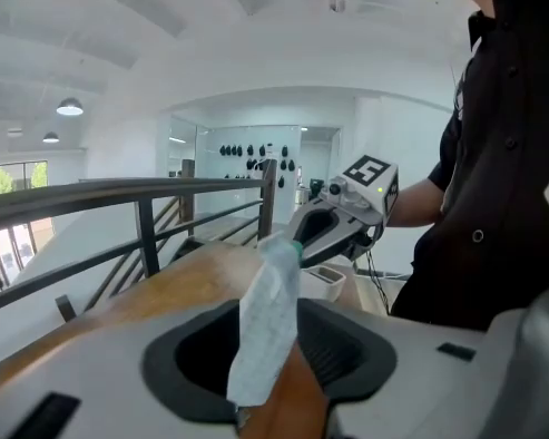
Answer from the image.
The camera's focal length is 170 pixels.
Question: How far does point (x=262, y=94) lie from the point of view of this shot (m)?
Answer: 1.93 m

Question: How far does point (x=322, y=110) lie from the point of view of this shot (m)?
Answer: 3.25 m

Question: How far does point (x=296, y=81) lie from the point of view of this shot (m)?
Answer: 1.65 m

Question: How far does point (x=248, y=152) lie from the point of view of this shot (m)?
Answer: 4.01 m

Question: How far does point (x=222, y=249) lie from the point of view of this shot (m)?
Answer: 0.69 m

Question: How far does point (x=196, y=168) lie from the point of view of this shot (m)?
Answer: 4.07 m

